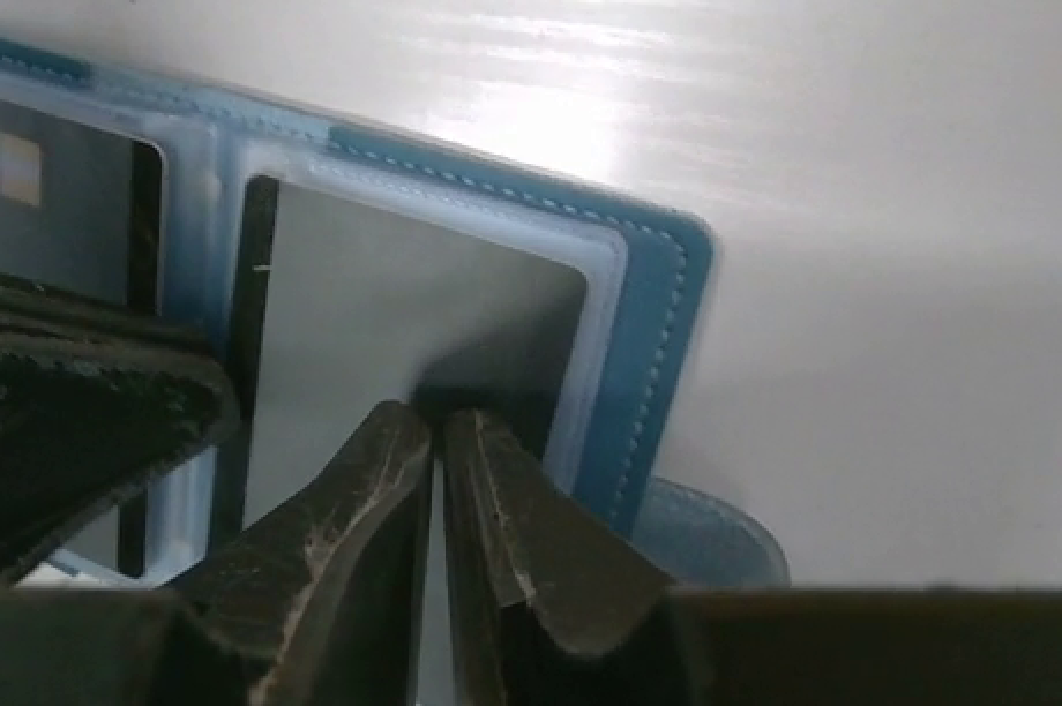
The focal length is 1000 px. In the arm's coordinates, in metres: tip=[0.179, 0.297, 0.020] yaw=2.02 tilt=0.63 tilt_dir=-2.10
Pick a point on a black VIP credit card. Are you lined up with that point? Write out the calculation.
Black VIP credit card: pixel (31, 192)
Spot straight below the gripper: (451, 411)
Gap right in the picture: about -0.078 m
Gap up in the picture: about 0.027 m
Picture right, in the arm's axes = (cos(yaw), sin(yaw)) = (cos(2.02), sin(2.02)) = (-0.434, 0.901)
Picture up, in the arm's axes = (-sin(yaw), cos(yaw)) = (-0.901, -0.434)
Move = gap right * picture right + gap up * picture up = -0.078 * (-0.434, 0.901) + 0.027 * (-0.901, -0.434) = (0.010, -0.082) m
Target = tip + move = (0.179, 0.297) + (0.010, -0.082) = (0.189, 0.215) m
Distance to move = sqrt(0.010^2 + (-0.082)^2) = 0.083 m
Lined up (within 0.02 m)? 0.083 >= 0.02, so no
